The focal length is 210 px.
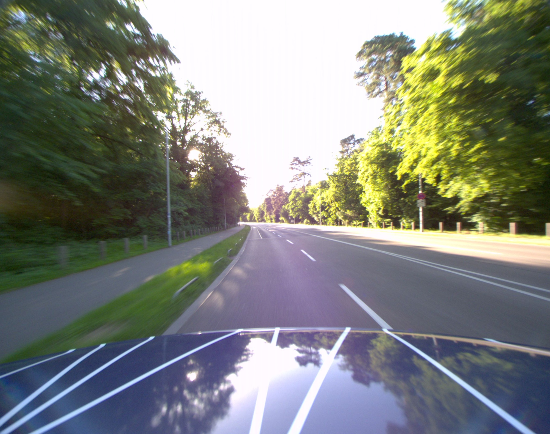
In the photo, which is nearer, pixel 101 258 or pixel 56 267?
pixel 56 267

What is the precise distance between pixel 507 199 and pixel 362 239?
929 cm

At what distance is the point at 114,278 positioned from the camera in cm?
665

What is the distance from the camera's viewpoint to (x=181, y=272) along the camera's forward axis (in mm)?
6646

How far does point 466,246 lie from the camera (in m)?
10.2

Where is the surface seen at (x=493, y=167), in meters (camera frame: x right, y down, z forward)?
(11.84, -2.67, 11.25)

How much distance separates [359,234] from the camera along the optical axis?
19290 millimetres

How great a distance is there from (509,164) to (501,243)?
4.26 meters

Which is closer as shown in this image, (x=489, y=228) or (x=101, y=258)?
(x=101, y=258)

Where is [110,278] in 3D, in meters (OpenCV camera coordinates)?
(-5.19, 1.96, 6.59)

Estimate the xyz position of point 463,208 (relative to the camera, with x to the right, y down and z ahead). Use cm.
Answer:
(1497, -67, 1643)

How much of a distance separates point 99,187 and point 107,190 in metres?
2.12

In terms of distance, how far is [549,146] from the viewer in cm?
1024

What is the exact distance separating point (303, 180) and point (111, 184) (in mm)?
66727

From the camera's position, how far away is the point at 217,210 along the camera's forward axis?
37.8m

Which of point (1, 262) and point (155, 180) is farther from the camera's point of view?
point (155, 180)

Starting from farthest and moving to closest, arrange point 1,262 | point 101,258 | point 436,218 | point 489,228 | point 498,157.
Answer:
point 436,218 > point 489,228 > point 498,157 > point 101,258 > point 1,262

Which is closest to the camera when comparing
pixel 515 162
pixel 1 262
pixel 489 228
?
pixel 1 262

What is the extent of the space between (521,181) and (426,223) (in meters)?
10.3

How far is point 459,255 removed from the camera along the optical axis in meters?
8.08

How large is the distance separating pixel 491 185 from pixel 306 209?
49.2 m

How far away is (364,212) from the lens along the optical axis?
3443 centimetres

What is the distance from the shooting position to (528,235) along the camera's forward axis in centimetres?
1377
